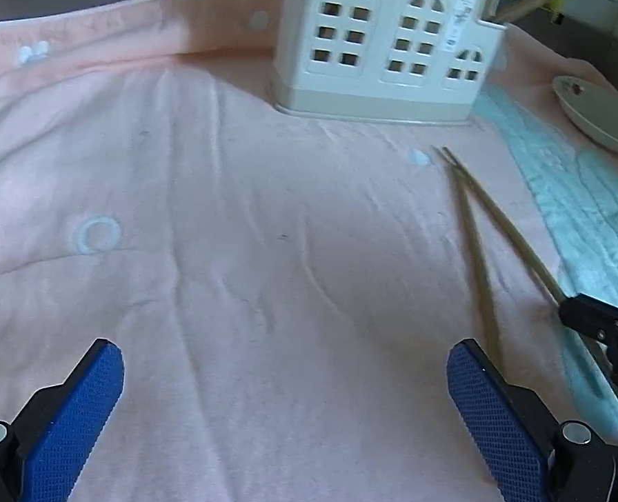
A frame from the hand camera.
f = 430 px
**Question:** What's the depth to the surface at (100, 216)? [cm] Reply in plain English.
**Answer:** The distance from the camera to the surface at (100, 216) is 21.8 cm.

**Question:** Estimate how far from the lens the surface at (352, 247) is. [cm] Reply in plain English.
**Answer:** The surface at (352, 247) appears at a camera distance of 24.1 cm.

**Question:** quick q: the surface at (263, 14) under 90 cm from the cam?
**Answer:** Yes

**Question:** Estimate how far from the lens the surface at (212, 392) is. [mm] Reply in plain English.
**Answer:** The depth of the surface at (212, 392) is 169 mm.

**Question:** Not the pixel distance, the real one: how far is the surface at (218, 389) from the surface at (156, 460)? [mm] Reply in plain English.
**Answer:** The real-world distance between the surface at (218, 389) and the surface at (156, 460) is approximately 41 mm.

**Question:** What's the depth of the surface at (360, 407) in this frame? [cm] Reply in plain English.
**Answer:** The distance from the camera to the surface at (360, 407) is 17.7 cm.

